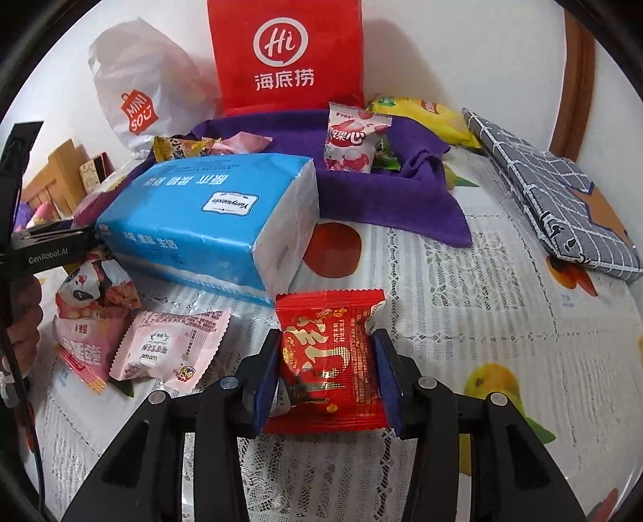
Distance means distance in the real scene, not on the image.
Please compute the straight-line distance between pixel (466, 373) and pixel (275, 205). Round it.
About 5 in.
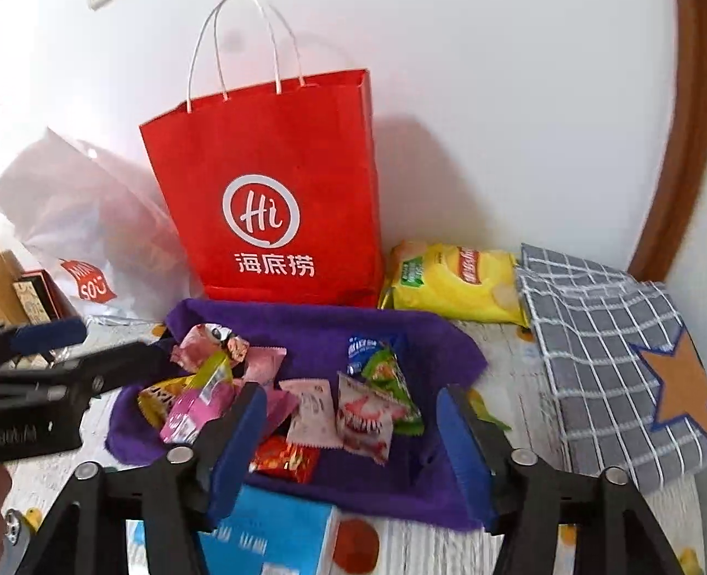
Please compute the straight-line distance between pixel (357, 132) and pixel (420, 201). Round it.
About 8 in.
